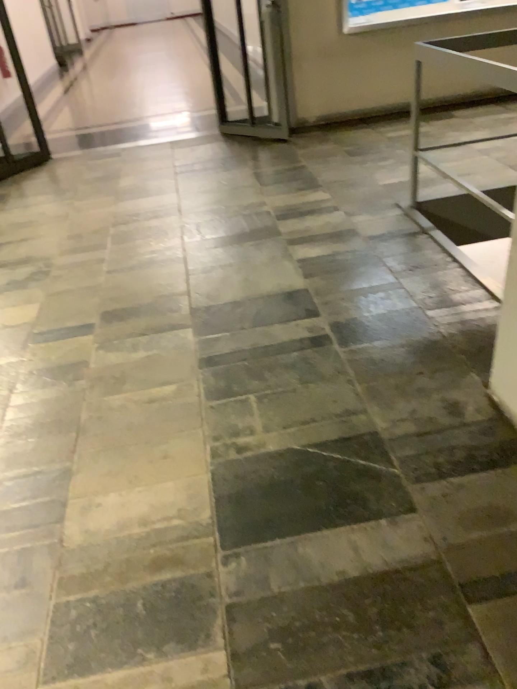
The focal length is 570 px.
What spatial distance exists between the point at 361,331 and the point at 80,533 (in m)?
1.36

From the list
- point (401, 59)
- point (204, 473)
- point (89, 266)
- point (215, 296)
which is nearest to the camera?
point (204, 473)

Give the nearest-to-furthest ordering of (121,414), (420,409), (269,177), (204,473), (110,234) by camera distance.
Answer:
(204,473)
(420,409)
(121,414)
(110,234)
(269,177)

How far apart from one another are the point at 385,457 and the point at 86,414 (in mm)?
1121

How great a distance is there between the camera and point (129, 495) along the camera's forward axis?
1817 millimetres

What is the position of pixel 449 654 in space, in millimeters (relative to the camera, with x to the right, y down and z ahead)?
(435, 718, 1294)

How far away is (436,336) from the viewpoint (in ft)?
7.68

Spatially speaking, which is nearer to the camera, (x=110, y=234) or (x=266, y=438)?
(x=266, y=438)

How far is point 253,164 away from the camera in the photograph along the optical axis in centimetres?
464

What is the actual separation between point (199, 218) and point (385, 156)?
168 cm

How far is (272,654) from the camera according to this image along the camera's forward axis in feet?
4.38

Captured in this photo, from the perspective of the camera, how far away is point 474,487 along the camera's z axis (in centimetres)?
168

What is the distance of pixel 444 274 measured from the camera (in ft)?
9.05

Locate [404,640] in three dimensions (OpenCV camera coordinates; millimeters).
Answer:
(342, 708, 1333)

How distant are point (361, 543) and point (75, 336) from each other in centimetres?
169

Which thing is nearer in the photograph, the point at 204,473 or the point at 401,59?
the point at 204,473

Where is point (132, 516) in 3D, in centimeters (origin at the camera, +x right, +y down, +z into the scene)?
(-38, 55, 174)

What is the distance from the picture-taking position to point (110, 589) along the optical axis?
154 cm

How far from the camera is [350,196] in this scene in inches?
150

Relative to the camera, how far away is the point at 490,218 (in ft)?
11.7

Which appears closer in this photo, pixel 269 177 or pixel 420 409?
pixel 420 409

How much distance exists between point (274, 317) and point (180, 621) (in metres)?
1.45

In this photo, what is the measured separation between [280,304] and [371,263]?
583 mm
